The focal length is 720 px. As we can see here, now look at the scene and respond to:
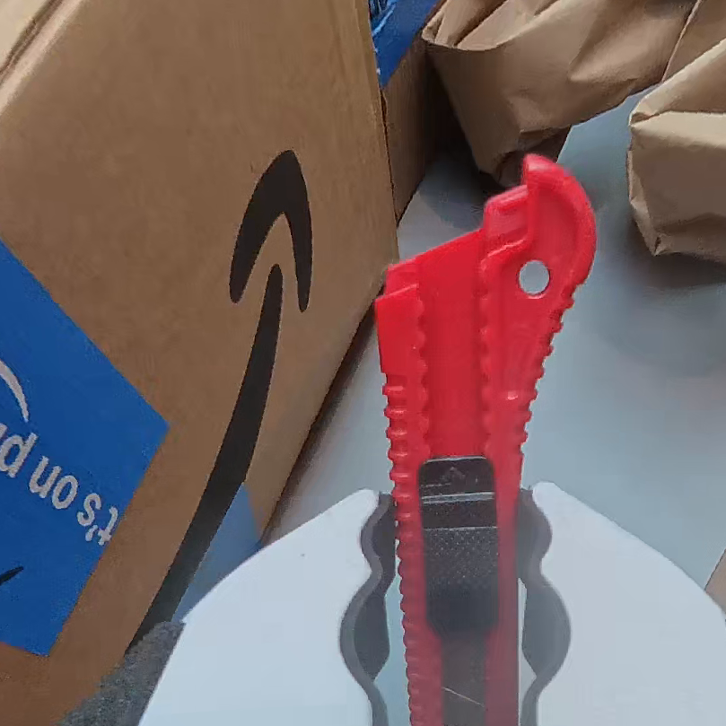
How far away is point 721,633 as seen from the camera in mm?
82

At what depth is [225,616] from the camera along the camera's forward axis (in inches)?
3.61

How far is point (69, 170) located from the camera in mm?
176

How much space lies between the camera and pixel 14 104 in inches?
6.41

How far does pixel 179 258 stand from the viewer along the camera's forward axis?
0.212 m

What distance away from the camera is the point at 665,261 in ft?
1.270

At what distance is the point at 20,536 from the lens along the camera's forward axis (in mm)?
173

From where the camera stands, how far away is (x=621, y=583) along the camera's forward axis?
0.301ft

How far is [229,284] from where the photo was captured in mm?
235
